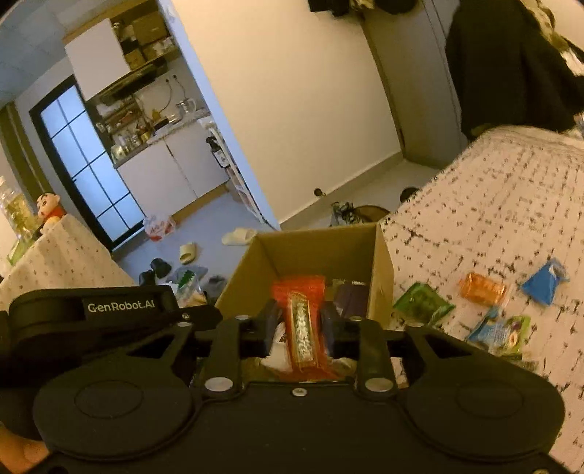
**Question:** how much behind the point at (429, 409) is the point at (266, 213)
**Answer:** 1.38m

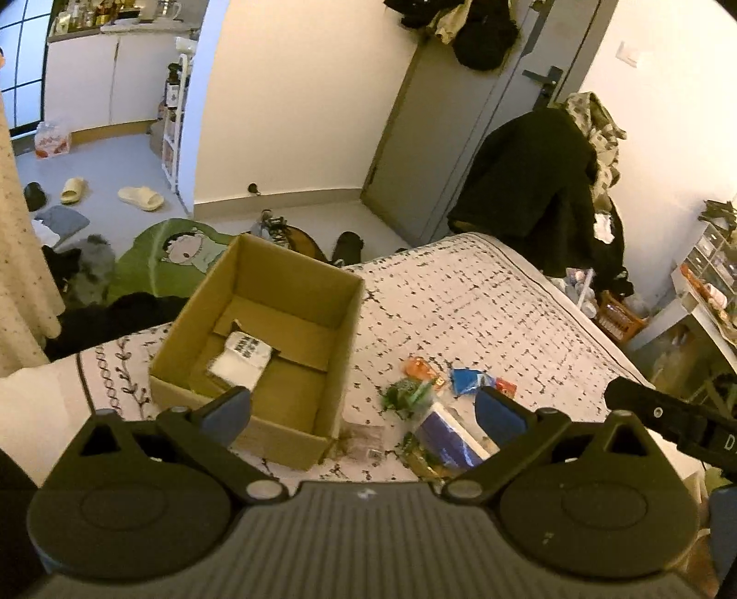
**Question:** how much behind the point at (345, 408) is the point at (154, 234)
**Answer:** 0.71m

